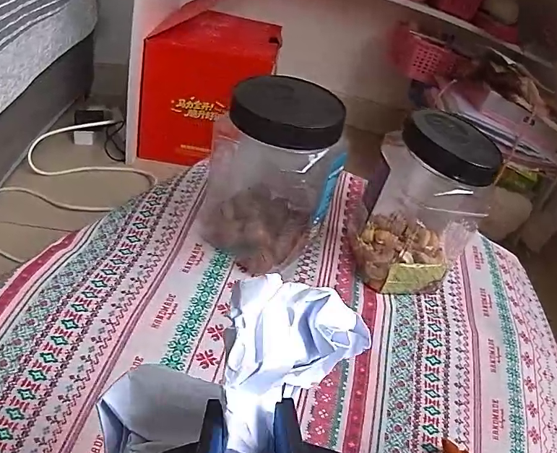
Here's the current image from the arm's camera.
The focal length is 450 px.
(1) How much distance lies between the surface at 553,259 and the surface at 403,35, point to point? A rough figure will do. Reply in plain English.
Solution: It's about 70 centimetres.
(2) How much distance lies between the surface at 290,196 and the surface at 449,236, point to point? A rough figure will do. Reply in plain English.
Solution: It's about 15 centimetres.
(3) How much distance lies between the surface at 370,300 and the surface at 367,157, point to point? A rough figure will do. Reply in plain English.
Solution: It's about 83 centimetres.
